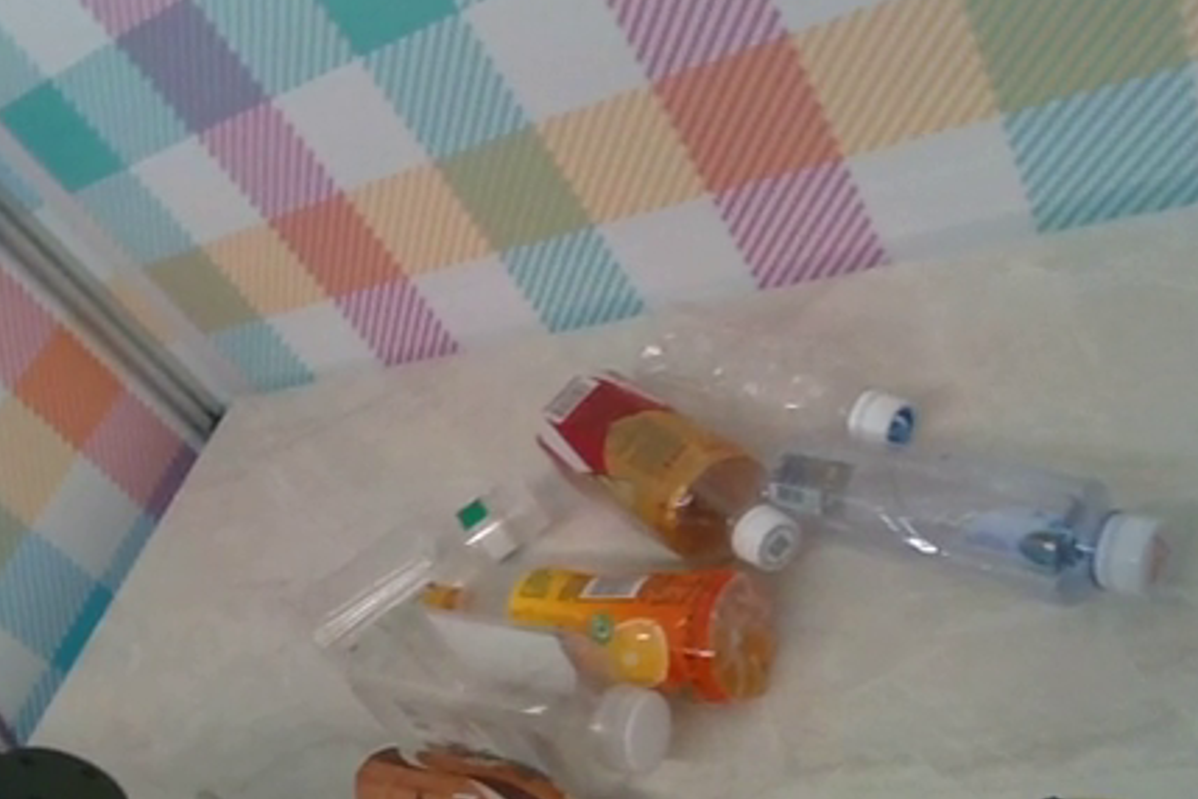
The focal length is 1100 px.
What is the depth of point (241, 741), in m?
0.738
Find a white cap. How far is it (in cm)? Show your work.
Pixel: (1129, 543)
Edge pixels: (1125, 594), (1138, 514)
Apparent span = √((1138 - 1125)² + (594 - 514)²) = 81 px
Actual span ≈ 3.3 cm
Distance from the camera = focal length × actual span / apparent span = 1100 × 3.3 / 81 = 44.8 cm
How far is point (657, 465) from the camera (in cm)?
59.1
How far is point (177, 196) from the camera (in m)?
0.898
